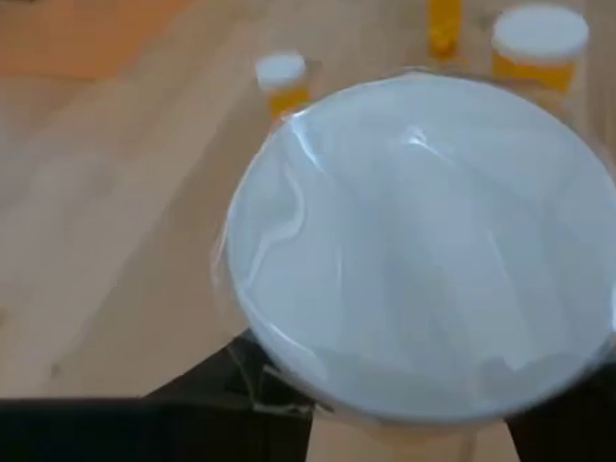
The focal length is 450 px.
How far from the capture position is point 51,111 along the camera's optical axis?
367 mm

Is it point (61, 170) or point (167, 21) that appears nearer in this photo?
point (61, 170)

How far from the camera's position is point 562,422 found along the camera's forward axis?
2.58 inches

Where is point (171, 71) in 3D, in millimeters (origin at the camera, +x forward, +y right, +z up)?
(371, -107, 128)

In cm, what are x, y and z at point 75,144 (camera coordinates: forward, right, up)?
(33.4, -16.2, 6.1)

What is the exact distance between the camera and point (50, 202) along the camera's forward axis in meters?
0.302

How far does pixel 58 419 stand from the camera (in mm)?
38

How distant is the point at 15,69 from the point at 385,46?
310mm

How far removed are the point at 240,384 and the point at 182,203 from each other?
225 mm

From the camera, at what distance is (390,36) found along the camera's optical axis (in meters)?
0.342

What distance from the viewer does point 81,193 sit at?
0.300 metres

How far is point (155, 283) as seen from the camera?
245mm

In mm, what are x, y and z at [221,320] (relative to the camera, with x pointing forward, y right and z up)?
(222, -41, -43)

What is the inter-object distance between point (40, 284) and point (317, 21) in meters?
0.281

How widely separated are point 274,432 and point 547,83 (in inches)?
8.35

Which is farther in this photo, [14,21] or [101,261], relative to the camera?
[14,21]

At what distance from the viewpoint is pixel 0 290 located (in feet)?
0.867

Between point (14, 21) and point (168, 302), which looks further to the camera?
point (14, 21)

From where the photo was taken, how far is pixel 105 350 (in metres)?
0.226

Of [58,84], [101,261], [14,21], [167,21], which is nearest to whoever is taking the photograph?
[101,261]

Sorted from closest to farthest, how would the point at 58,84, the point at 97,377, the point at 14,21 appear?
the point at 97,377, the point at 14,21, the point at 58,84

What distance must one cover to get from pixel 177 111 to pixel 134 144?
0.129 ft

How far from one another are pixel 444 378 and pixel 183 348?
19.6 centimetres
